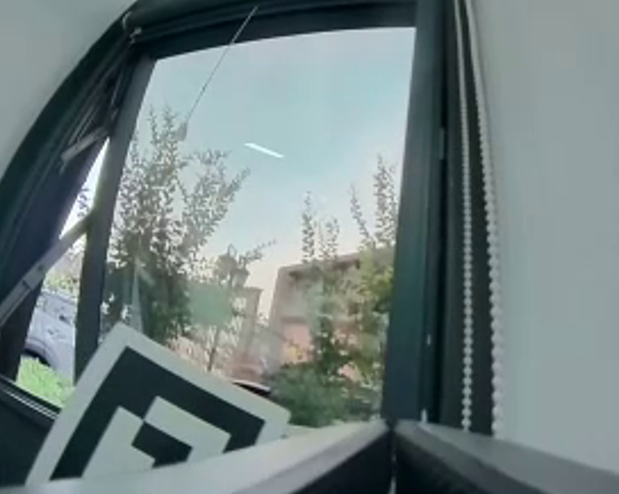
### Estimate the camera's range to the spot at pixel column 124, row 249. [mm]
675 millimetres.

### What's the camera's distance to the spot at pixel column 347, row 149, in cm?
56.9 centimetres.

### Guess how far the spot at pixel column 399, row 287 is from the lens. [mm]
287 millimetres.

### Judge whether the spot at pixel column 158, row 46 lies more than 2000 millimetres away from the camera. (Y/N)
N.

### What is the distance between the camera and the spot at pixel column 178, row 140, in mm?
691 millimetres.

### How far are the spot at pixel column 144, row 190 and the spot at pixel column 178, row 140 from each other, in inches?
4.7 inches.

